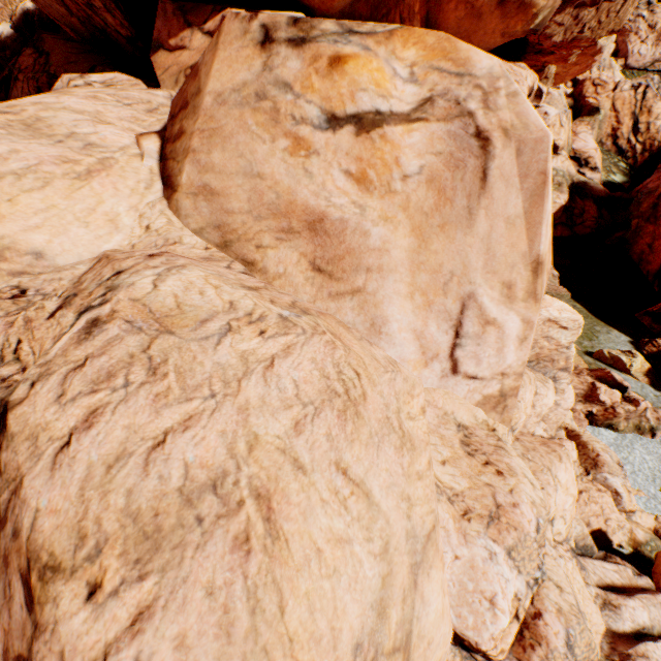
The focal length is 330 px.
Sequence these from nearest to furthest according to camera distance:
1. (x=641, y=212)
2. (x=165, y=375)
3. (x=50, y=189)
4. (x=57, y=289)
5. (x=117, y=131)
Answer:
(x=165, y=375), (x=57, y=289), (x=50, y=189), (x=117, y=131), (x=641, y=212)

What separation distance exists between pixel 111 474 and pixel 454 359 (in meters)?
4.03

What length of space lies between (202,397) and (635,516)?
14482 millimetres

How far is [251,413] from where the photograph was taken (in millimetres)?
2570

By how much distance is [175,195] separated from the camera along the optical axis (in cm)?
500

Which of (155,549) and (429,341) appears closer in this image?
(155,549)

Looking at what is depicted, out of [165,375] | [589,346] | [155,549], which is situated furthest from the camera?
[589,346]

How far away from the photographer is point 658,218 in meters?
23.8

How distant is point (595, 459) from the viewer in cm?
1108

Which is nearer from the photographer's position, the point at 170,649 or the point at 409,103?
the point at 170,649

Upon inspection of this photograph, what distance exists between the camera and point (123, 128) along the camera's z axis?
239 inches

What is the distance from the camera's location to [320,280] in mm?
4707

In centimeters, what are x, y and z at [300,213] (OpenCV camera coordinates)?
(-43, -167, 471)

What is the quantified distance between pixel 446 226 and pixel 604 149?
4782 cm

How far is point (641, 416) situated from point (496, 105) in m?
16.5

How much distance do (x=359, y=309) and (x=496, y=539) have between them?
3015 mm

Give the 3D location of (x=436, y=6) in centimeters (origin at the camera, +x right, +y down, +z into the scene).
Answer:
(256, -784, 800)

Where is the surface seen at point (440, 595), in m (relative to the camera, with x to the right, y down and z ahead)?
(0.81, 1.96, 2.45)

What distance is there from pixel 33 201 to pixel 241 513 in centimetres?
485

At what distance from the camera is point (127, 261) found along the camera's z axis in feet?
12.3

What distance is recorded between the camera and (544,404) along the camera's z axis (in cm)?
962

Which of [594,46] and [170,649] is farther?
[594,46]

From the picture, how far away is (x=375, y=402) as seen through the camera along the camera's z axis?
9.78 feet
